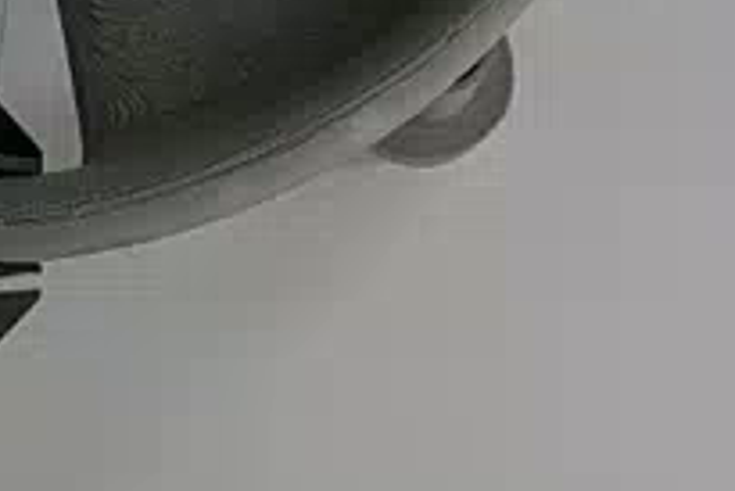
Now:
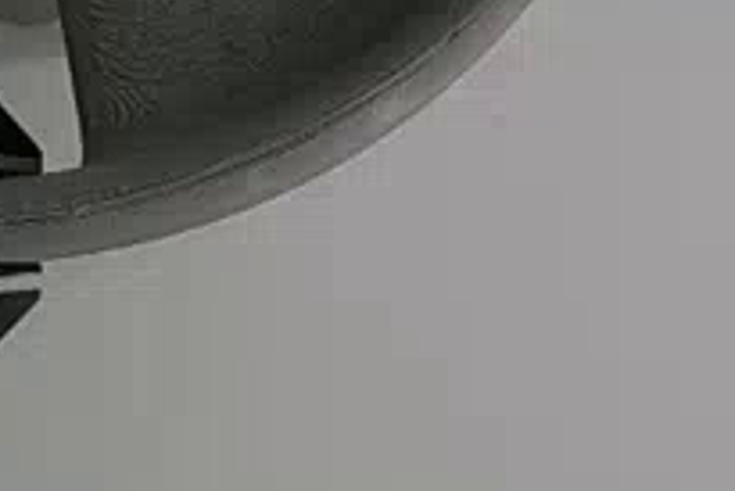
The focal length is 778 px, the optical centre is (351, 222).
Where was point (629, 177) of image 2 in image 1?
out of view
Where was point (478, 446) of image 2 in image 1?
out of view
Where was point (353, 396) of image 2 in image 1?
out of view
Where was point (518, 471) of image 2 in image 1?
out of view
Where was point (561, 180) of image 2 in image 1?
out of view
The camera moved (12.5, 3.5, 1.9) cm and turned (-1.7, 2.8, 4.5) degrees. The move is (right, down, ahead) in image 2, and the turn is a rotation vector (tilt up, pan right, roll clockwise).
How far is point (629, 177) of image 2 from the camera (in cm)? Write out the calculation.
In image 1: out of view, so can't triangulate
Depth ≈ 37.4 cm
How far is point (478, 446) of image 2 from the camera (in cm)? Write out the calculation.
In image 1: out of view, so can't triangulate
Depth ≈ 36.1 cm
